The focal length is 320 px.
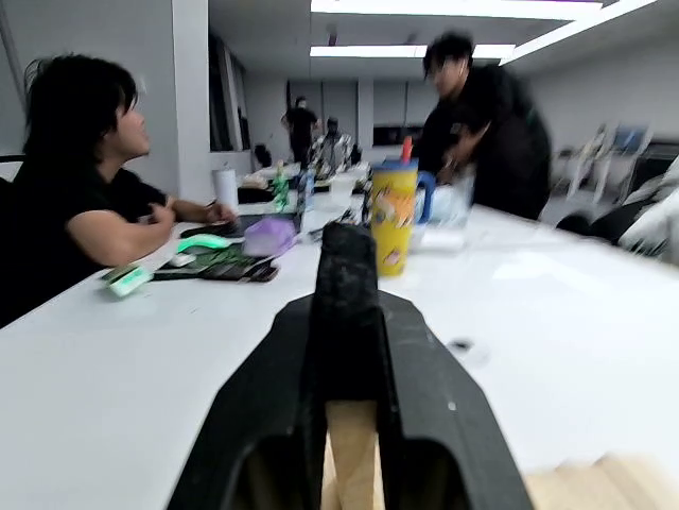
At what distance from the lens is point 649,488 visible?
208 millimetres

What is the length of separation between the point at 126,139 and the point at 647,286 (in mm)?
1210

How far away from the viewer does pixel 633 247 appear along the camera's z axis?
115.2 cm

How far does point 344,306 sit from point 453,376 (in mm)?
26

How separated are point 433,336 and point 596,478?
24.1 cm

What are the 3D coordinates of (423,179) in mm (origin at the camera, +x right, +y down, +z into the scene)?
(150, -193, 622)

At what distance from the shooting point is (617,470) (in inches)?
8.71

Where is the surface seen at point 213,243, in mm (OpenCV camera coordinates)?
(-334, -87, 810)

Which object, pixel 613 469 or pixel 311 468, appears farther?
pixel 613 469

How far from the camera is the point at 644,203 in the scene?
123.3 centimetres

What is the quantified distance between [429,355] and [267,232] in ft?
2.40

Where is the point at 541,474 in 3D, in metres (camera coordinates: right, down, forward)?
(0.133, 0.133, 0.219)

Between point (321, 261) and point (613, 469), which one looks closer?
point (321, 261)

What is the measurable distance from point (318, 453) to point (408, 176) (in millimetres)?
552

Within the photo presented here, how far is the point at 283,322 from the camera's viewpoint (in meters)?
0.08

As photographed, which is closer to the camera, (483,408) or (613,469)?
(483,408)

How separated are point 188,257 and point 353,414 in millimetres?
763

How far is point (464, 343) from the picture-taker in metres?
0.41

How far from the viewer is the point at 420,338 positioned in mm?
71

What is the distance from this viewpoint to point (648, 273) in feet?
2.00

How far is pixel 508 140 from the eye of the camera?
1288 mm
